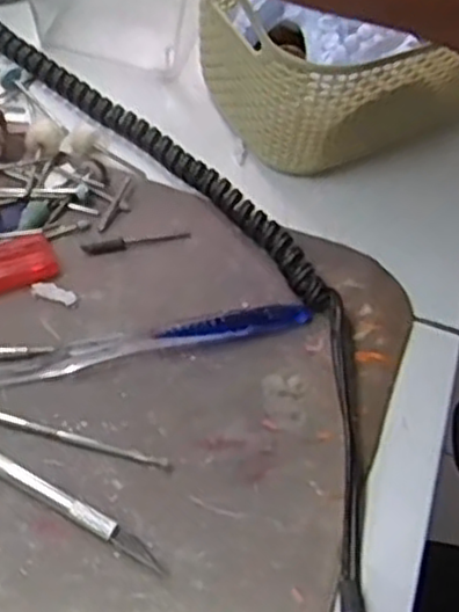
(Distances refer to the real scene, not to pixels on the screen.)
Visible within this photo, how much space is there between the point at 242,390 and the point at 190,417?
2.7 cm

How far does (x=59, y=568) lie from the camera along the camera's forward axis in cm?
30.8

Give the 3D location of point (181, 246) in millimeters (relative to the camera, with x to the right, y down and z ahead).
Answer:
(-24, -29, 398)

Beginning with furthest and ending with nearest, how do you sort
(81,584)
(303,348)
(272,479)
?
(303,348)
(272,479)
(81,584)

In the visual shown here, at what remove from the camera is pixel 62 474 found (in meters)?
0.328

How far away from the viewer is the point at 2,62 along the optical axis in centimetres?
45.3

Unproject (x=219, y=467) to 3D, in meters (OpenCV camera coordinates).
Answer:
(-0.004, 0.067, 0.338)

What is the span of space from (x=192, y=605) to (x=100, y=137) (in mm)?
244

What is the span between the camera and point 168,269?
0.390 metres

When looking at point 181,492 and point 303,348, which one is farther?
point 303,348

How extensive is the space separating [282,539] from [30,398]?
0.392ft

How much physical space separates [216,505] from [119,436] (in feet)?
0.161

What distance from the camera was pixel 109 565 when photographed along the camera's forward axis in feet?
1.018

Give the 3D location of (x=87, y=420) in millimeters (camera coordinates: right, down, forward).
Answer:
(-60, 48, 342)

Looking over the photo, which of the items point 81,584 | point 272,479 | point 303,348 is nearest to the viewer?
point 81,584

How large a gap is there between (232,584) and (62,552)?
0.066 meters

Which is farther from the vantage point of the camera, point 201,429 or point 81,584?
point 201,429

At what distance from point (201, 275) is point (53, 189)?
3.41 inches

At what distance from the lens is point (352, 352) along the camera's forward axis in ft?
1.234

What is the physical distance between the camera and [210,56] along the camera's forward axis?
431mm

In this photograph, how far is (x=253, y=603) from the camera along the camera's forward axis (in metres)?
0.309

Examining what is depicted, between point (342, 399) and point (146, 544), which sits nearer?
point (146, 544)

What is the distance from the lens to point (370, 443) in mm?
351
